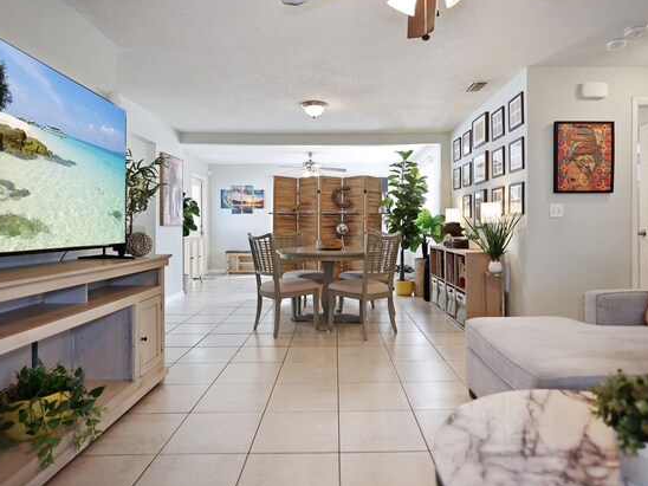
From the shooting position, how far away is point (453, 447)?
1.11 m

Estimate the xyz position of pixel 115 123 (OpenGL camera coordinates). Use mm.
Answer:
(-1293, 741, -2660)

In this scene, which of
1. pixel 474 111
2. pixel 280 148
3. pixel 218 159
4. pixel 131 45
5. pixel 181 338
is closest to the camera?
pixel 131 45

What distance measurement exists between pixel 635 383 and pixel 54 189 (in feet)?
7.73

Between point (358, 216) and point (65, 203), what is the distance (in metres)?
5.28

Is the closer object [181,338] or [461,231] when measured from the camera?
[181,338]

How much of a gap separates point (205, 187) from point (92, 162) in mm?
7058

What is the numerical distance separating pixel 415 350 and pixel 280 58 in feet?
8.72

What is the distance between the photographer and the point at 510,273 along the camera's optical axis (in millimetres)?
4129

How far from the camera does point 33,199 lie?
191 cm

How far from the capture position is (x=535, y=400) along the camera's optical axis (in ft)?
4.52

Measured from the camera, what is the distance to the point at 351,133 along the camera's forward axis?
631cm

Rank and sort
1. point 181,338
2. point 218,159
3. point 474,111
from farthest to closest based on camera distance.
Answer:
point 218,159 > point 474,111 > point 181,338

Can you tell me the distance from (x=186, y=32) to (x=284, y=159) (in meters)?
5.62

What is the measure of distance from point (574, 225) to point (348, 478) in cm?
312

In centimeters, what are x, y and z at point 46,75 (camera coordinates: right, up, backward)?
(-130, 79, -203)

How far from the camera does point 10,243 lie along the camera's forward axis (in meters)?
1.79

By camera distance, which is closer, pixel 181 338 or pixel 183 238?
pixel 181 338

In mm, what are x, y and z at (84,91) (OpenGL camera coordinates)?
(-1302, 825, -2342)

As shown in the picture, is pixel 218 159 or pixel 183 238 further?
pixel 218 159

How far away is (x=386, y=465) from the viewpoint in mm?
1736

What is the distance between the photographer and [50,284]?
170 cm

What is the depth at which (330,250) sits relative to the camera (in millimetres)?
4505
